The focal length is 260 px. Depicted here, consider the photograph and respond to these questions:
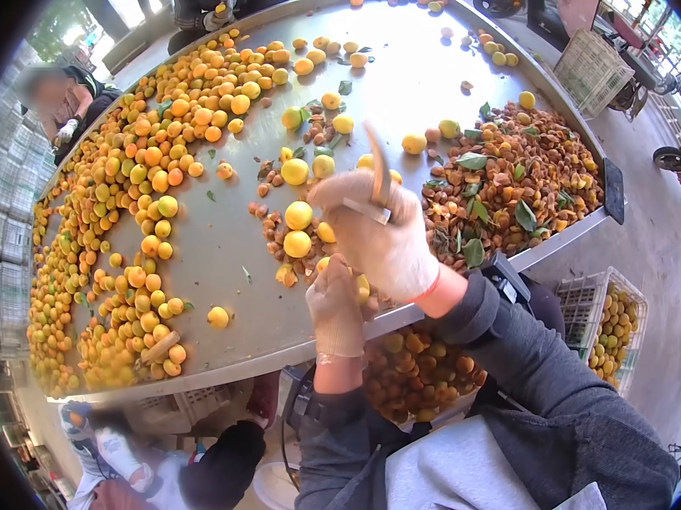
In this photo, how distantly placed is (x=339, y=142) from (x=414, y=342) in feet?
1.505

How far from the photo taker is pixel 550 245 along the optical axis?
34.1 cm

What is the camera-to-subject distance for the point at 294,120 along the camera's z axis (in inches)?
18.30

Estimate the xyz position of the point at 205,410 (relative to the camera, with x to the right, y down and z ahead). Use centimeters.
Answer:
(-43.0, 47.9, 63.3)

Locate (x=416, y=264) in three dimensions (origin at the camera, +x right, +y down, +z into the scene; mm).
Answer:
(60, 8, 201)

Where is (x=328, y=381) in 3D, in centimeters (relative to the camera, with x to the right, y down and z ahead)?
(-1.6, 14.4, 27.3)

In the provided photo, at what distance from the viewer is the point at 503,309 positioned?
9.25 inches

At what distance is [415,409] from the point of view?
509 mm

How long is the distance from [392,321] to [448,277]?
5.82 inches

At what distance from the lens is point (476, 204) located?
385 mm

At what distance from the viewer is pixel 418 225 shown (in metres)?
0.202

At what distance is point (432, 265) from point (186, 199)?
52.5 centimetres

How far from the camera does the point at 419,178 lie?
482mm

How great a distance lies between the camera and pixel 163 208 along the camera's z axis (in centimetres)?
45.3

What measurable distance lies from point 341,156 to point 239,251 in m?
0.263

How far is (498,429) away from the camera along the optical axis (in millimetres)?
197
